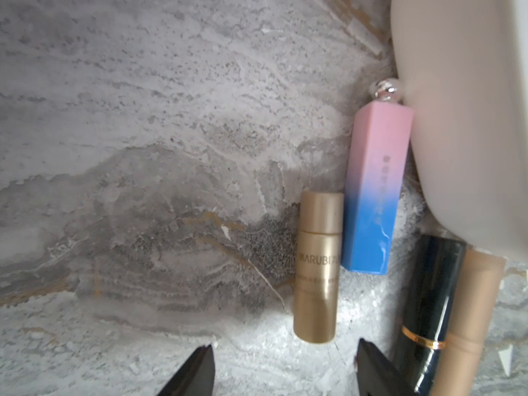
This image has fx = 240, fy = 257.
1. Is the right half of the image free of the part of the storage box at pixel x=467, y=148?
no
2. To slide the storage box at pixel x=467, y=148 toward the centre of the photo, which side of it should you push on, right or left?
right
